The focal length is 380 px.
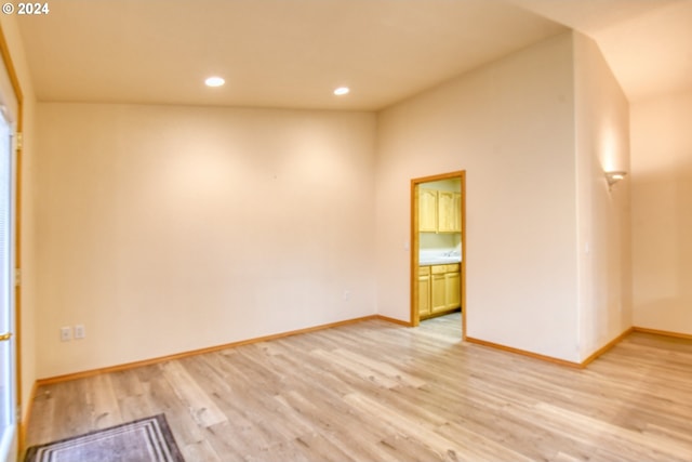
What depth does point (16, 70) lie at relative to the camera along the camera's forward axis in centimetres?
235

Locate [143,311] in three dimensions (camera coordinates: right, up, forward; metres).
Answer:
(-2.08, -0.82, 3.91)

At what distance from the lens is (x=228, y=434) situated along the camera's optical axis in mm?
2533

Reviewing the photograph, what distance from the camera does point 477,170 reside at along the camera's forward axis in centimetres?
438

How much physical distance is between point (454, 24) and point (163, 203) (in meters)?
3.29

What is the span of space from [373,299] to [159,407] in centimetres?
337

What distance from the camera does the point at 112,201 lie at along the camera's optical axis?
3.78 metres

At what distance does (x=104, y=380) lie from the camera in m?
3.51

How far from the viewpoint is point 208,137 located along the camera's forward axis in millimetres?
4312

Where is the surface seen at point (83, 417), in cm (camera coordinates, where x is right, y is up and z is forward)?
(-195, -138, 283)

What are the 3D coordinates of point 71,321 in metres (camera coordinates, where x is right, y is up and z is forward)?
(-2.58, -0.86, 3.58)

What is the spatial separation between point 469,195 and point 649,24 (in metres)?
2.19

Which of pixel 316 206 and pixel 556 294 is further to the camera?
pixel 316 206

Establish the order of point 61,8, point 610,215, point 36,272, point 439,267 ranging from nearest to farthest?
point 61,8 → point 36,272 → point 610,215 → point 439,267

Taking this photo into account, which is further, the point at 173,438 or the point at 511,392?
the point at 511,392

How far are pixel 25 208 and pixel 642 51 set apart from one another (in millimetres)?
5827

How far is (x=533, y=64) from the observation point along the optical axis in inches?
151

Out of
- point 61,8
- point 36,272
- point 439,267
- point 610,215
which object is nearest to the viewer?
point 61,8

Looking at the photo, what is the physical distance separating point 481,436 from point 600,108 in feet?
12.0

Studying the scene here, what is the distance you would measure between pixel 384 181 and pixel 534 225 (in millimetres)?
2310

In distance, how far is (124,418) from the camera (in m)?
2.79

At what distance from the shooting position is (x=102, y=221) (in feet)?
12.2

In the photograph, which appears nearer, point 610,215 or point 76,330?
point 76,330
